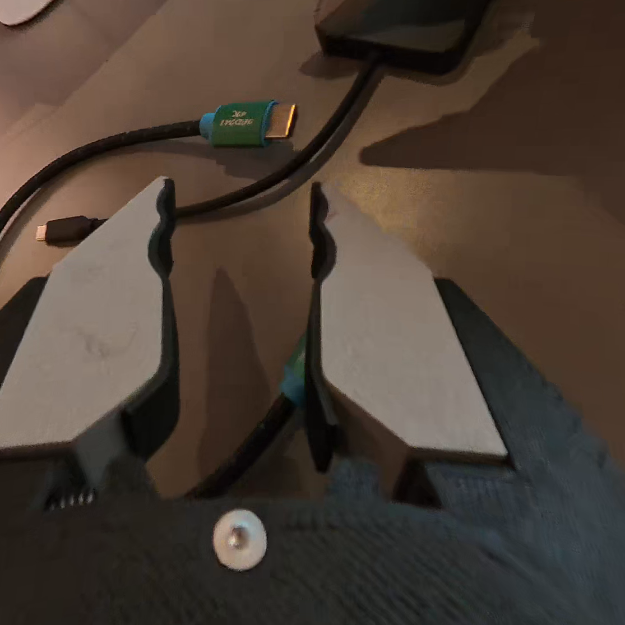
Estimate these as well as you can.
Does the surface at 501,69 appear closer to the camera than the surface at 20,77 in this picture? (yes/no)
yes

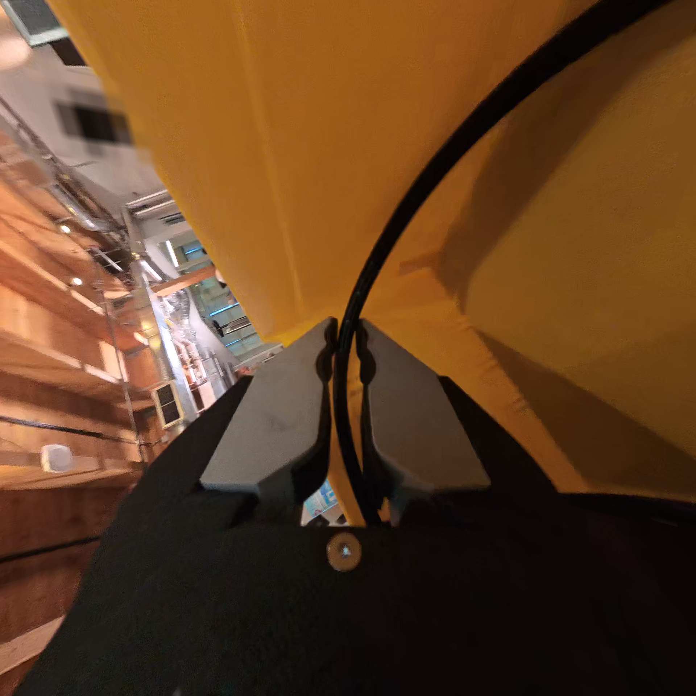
Does the surface at 18,239 appear closer to the camera than the surface at 259,21 in this picture? (yes/no)
no

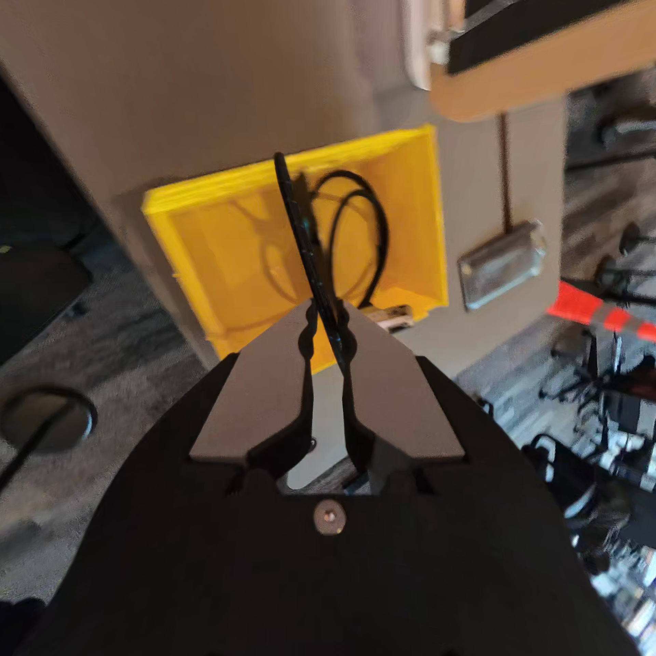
Does the surface at 207,551 appear closer to the camera than the surface at 12,161 in this picture? (yes/no)
yes

